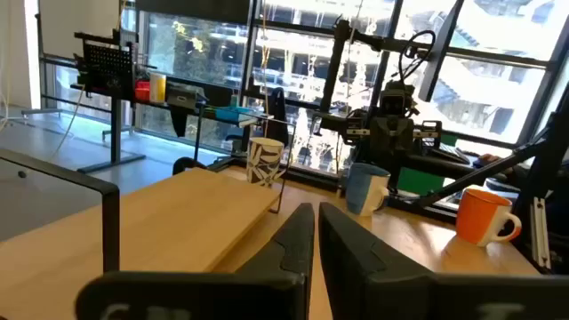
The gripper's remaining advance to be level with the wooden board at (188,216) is 10.6in.
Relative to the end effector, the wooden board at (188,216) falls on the left.
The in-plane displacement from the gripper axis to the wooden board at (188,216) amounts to 6.1in to the left and 6.3in down.
